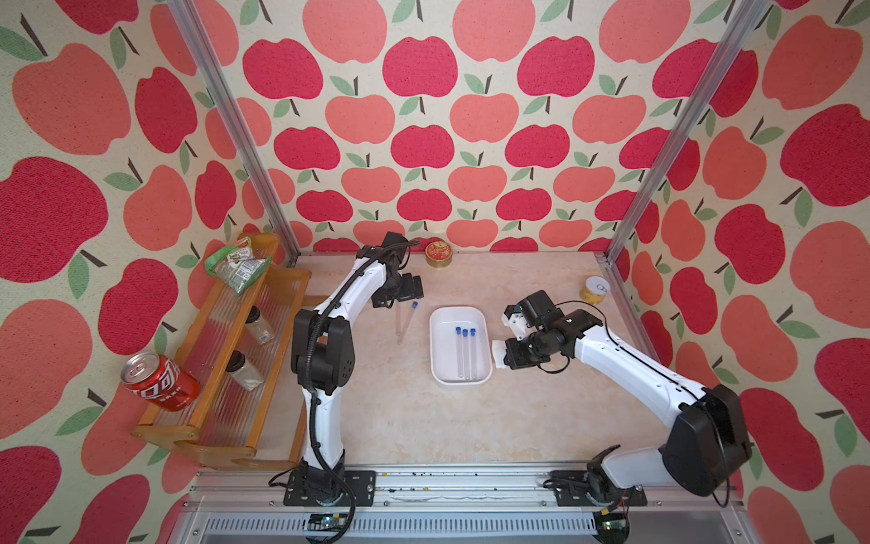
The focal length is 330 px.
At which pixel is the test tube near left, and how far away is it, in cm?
(471, 340), 99.5 cm
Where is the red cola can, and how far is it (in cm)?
(152, 377), 50.9 cm
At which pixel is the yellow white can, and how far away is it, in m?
(593, 291), 1.051 m
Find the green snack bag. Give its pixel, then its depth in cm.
(236, 265), 74.1 cm
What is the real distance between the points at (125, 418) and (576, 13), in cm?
121.3
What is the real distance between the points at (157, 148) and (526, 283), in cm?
102.1
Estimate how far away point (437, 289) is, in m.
1.133
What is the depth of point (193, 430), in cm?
56.0
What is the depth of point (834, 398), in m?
0.562
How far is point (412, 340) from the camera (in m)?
1.001
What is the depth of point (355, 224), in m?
1.174
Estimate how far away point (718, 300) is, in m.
0.796
